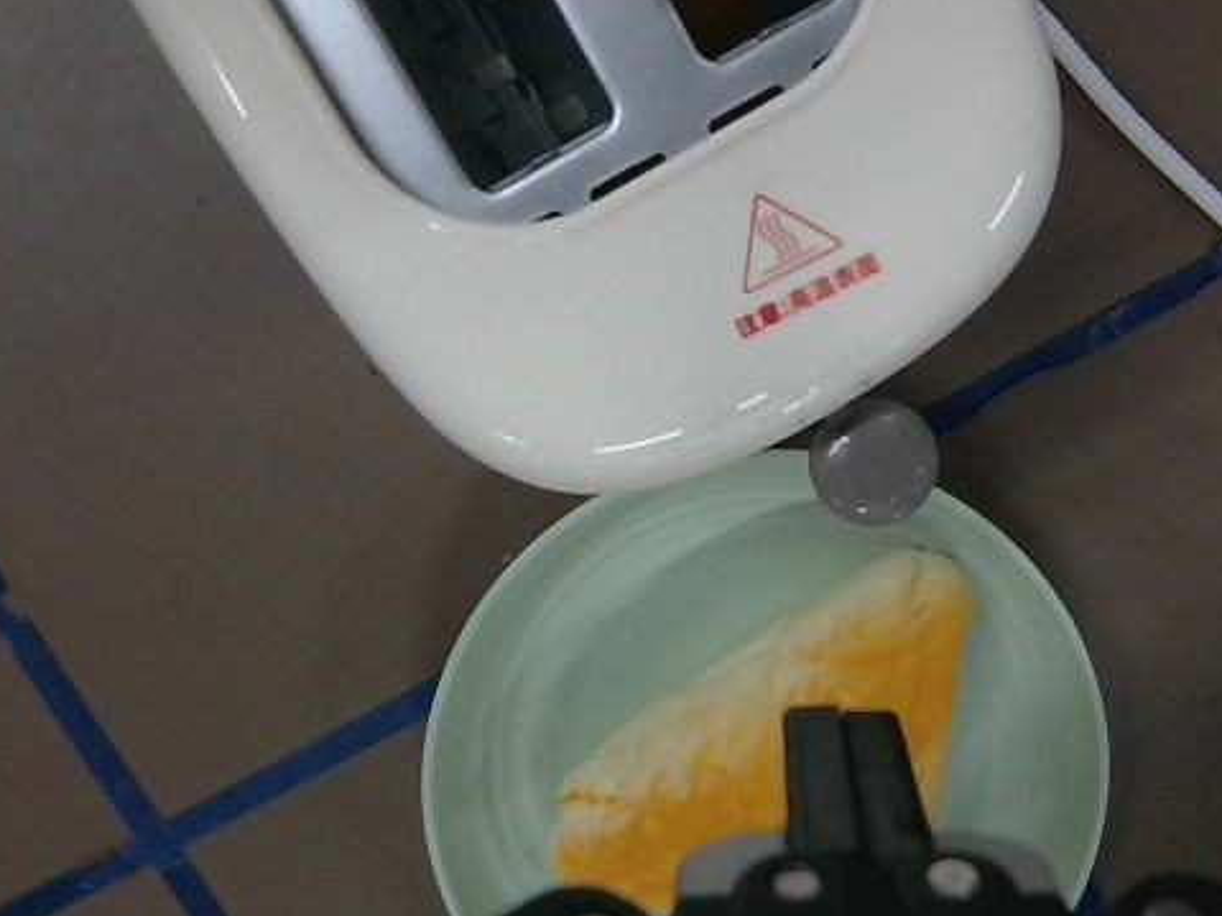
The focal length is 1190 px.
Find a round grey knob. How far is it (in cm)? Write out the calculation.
Pixel: (868, 463)
Edge pixels: (809, 461), (937, 461)
Apparent size = 937 - 809 = 128 px
True size ≈ 2.4 cm
Distance from the camera = focal length × true size / apparent size = 1190 × 2.4 / 128 = 22.3 cm
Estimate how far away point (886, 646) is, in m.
0.32
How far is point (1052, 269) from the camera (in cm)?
35.4
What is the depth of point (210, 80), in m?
0.18
